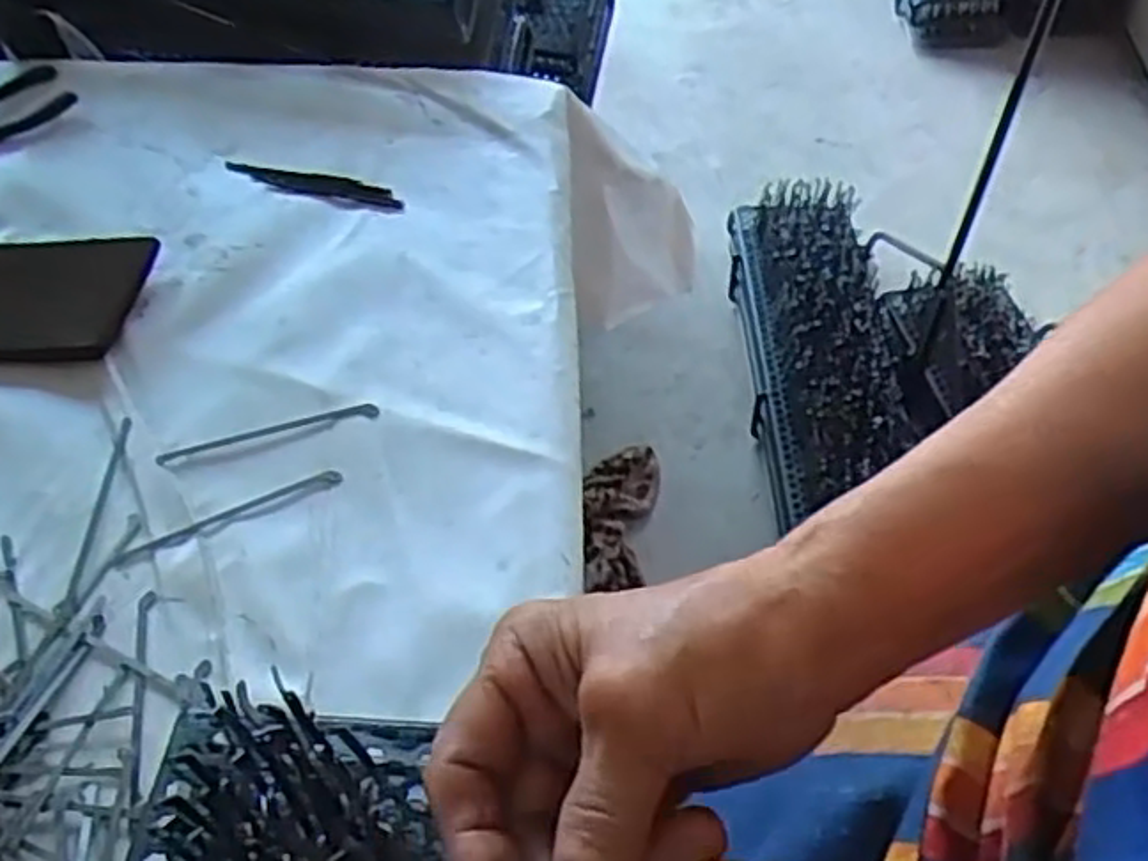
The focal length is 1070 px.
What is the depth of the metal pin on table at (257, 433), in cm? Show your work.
Edges: (156, 457), (380, 408)
Physical size ~ 11.6 cm
Size in the image = sqrt((380 - 156)**2 + (457 - 408)**2) = 229 px
Distance = focal length * physical size / size in the image = 1070 * 11.6 / 229 = 54.2 cm
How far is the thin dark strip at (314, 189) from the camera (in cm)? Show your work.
Edges: (226, 168), (400, 201)
Physical size ~ 11.1 cm
Size in the image = sqrt((400 - 226)**2 + (201 - 168)**2) = 177 px
Distance = focal length * physical size / size in the image = 1070 * 11.1 / 177 = 67.1 cm
